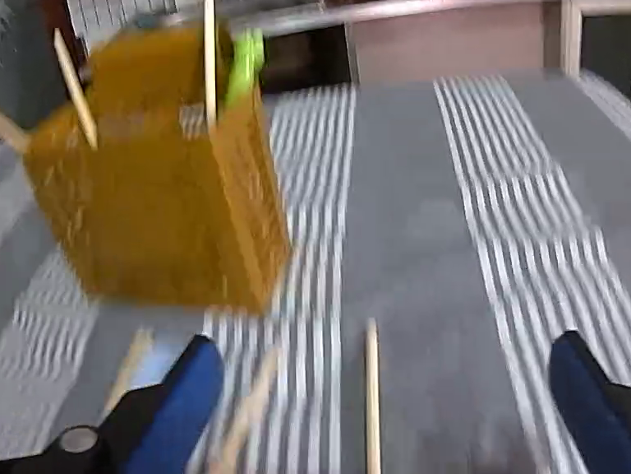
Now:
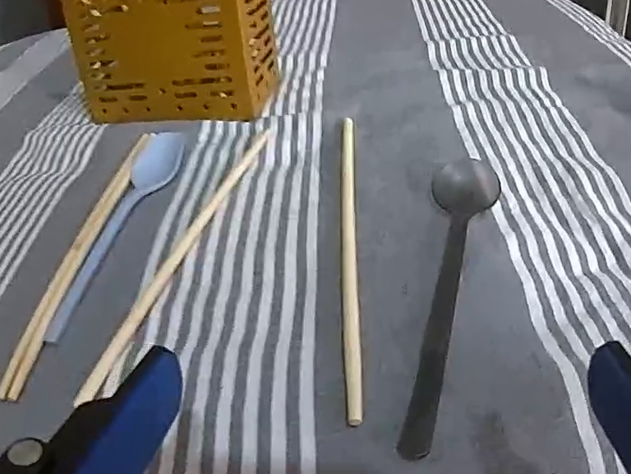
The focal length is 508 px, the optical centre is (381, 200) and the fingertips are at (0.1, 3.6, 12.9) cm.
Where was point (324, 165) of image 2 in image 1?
[345, 405]
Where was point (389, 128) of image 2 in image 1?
[421, 346]
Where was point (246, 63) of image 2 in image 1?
[244, 254]
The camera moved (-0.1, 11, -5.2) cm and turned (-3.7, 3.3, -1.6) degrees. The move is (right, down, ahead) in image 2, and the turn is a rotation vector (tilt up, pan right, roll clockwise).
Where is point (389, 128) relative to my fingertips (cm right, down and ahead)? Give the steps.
Same point in image 1: (421, 346)
Lens distortion: small
With the camera's turn undone = (421, 346) rotated by (3.7, -3.3, 1.6) degrees = (388, 311)
Shift in y = 311 − 128 = 183 px
Pixels from centre = 311 − 200 = 111 px
Depth = (focal length × move down − pixels from centre × move ahead) / shift = (508 × 11 − 111 × (-5.2)) / 183 = (5588 − (-577.2)) / 183 = 6165.2 / 183 = 33.7 cm
Right of the camera = (x − centre x) × depth / focal length = (389 − 381) × 33.7 / 508 = 0.5 cm
Down from the camera = (y − centre y) × depth / focal length = (128 − 200) × 33.7 / 508 = -4.8 cm
Offset = (right, down, depth) − fingertips = (0.5, -4.8, 33.7) − (0.1, 3.6, 12.9) = (0.4, -8.4, 20.8) cm
Would closing now pinch that exact spot? no
